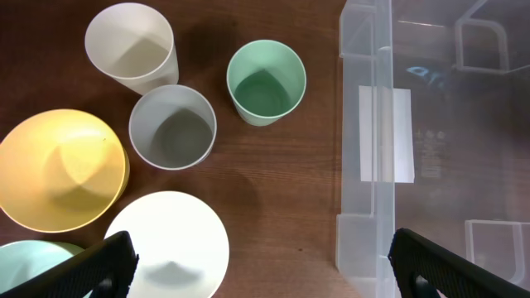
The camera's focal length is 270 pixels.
- Can you tell how far the container at <440, 49> is from the camera, in cm? Leave out the unit.
= 37.8
- how far left right up down to get on the container at <440, 49>
(Unit: cm) Leave out the unit. Positive means right and down.
= 24.9, -3.4
